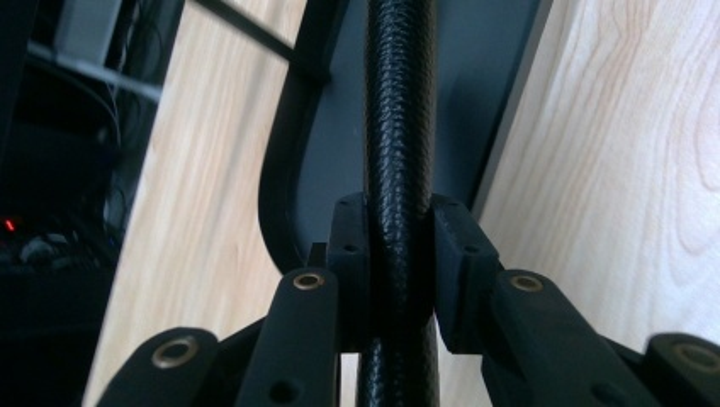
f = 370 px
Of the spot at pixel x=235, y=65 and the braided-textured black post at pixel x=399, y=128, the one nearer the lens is the braided-textured black post at pixel x=399, y=128.
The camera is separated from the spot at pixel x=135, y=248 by 39.8 centimeters.
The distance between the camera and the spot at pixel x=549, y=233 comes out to 19.6 centimeters.
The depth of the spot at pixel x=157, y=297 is 37.0 centimeters.
